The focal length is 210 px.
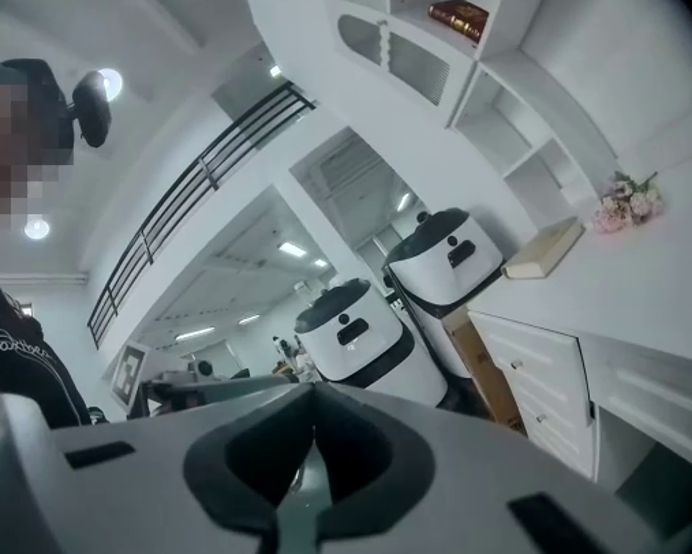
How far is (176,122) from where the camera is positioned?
89.59 inches

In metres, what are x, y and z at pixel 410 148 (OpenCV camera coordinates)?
(0.473, -0.906, 1.327)

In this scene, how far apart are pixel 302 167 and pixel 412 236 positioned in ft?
5.18

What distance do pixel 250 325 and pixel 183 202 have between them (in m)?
4.21

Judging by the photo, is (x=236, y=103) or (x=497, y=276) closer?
(x=497, y=276)

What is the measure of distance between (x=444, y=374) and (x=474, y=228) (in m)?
0.84

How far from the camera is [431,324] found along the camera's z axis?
108.8 centimetres

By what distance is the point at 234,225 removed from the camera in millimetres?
2055

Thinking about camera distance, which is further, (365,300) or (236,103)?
(236,103)

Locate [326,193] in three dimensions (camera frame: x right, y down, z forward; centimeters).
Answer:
(-27.1, -129.0, 303.4)

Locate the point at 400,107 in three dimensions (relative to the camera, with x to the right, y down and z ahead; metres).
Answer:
(0.364, -1.036, 1.067)

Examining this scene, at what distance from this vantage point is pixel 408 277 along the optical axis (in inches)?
43.72

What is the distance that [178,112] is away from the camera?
7.288ft

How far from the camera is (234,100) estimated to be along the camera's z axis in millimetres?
2551

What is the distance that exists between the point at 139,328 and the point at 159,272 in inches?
44.35

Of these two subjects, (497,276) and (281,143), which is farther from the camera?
(281,143)

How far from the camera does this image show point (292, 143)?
1.89m

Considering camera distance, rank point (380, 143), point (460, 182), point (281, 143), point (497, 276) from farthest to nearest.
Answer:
point (281, 143)
point (380, 143)
point (460, 182)
point (497, 276)

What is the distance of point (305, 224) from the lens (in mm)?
1880

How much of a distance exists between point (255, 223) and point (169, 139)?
2213mm

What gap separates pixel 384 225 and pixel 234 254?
169.15 inches

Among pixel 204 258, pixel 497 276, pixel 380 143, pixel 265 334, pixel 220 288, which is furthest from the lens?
pixel 265 334

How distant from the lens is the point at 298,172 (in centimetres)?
205.5
